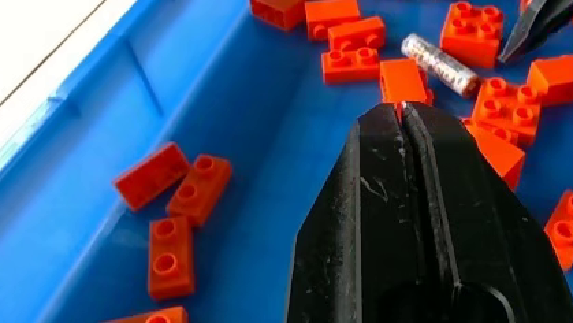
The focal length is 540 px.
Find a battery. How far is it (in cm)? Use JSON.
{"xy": [439, 62], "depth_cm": 26.8}
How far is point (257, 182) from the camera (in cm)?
23.6
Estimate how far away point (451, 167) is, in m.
0.071
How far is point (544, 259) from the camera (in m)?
0.062
